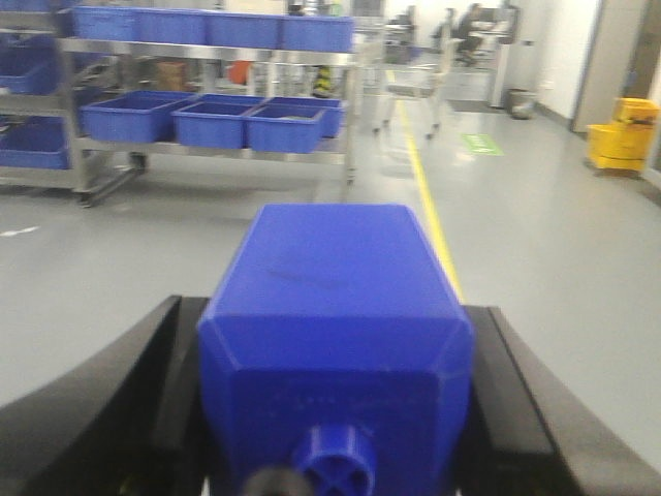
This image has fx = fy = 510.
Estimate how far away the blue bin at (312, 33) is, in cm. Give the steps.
True size ≈ 32.2 cm
Edge pixels: (283, 32), (352, 35)
Apparent size = √((352 - 283)² + (35 - 32)²) = 69 px
Depth = focal length · true size / apparent size = 510 · 32.2 / 69 = 238.0 cm
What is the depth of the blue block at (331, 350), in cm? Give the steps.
True size ≈ 4.2 cm
Edge pixels: (200, 350), (471, 350)
Apparent size = 471 - 200 = 271 px
Depth = focal length · true size / apparent size = 510 · 4.2 / 271 = 7.9 cm
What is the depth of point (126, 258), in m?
2.291
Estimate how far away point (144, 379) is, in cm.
8.4
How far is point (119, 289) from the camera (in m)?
2.047
